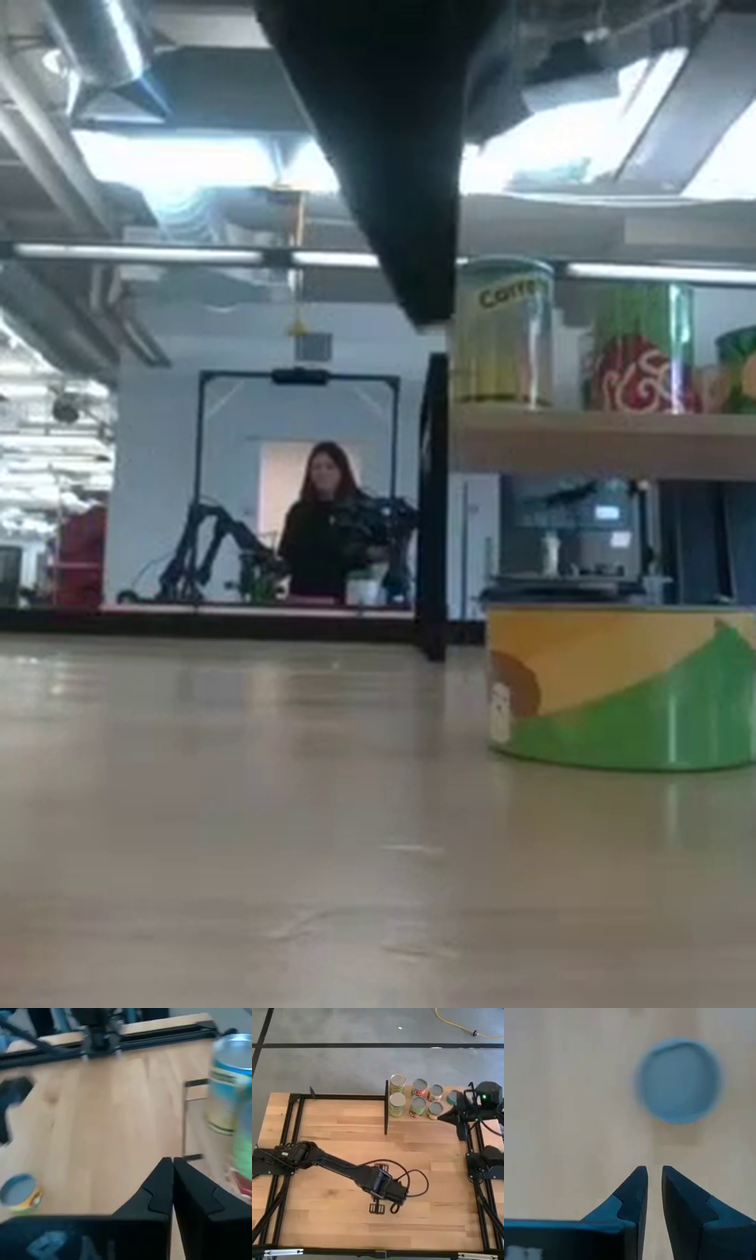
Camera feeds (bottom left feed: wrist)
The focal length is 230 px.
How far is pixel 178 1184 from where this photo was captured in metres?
0.090

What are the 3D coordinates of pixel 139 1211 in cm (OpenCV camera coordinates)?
(0.4, 2.1, 6.0)

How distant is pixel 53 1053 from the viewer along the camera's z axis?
2.490 ft

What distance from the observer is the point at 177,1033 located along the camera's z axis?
751 millimetres

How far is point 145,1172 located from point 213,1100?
0.215 meters

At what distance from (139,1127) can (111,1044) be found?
0.358 m

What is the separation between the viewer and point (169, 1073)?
2.057ft

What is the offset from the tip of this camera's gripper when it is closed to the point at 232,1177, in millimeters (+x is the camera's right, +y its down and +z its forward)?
(86, 26, 114)

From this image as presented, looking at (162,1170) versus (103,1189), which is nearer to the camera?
(162,1170)

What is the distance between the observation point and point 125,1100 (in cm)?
58.0

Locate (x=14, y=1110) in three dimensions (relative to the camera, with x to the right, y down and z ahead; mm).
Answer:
(-290, -63, 630)

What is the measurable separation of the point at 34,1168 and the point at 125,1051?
462mm

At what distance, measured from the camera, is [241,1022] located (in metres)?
2.464

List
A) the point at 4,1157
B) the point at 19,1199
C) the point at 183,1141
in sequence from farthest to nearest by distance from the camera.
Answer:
1. the point at 4,1157
2. the point at 183,1141
3. the point at 19,1199

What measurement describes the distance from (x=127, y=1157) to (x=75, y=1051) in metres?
0.456

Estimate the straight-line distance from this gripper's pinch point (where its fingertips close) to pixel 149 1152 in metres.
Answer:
0.354

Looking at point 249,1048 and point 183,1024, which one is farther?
point 183,1024

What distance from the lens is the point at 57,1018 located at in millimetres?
2055

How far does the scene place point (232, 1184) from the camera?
0.745 feet

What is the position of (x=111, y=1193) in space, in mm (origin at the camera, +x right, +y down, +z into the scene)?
(-26, 108, 416)

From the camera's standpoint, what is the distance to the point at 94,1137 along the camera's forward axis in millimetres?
515

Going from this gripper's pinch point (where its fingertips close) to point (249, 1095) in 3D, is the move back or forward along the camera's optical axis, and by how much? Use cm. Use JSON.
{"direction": "forward", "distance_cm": 11.7}

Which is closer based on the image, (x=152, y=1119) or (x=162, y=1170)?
(x=162, y=1170)

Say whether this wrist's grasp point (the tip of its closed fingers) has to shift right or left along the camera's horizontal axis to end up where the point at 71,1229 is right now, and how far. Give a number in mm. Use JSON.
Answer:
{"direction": "left", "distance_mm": 31}

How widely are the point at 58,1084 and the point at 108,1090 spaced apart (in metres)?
0.156

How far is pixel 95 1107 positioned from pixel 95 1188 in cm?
22.5

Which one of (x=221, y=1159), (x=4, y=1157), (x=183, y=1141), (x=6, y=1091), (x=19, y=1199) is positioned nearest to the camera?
(x=221, y=1159)
